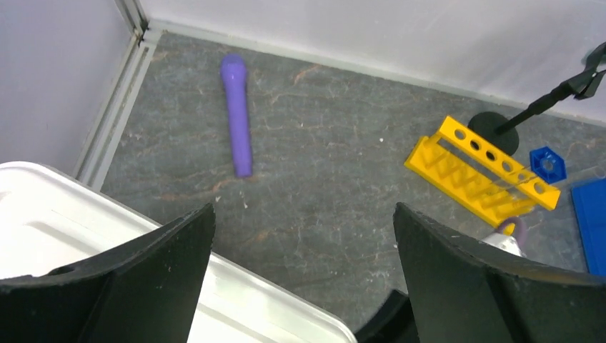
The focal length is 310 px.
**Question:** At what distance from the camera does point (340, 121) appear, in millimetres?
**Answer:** approximately 603 millimetres

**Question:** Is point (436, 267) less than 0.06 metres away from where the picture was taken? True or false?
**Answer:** false

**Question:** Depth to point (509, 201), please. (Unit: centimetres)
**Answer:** approximately 56.9 centimetres

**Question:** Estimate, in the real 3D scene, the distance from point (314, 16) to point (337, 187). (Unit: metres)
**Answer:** approximately 0.321 metres

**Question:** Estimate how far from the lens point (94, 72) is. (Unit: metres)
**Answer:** approximately 0.544 metres

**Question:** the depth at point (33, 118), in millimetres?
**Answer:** approximately 433 millimetres

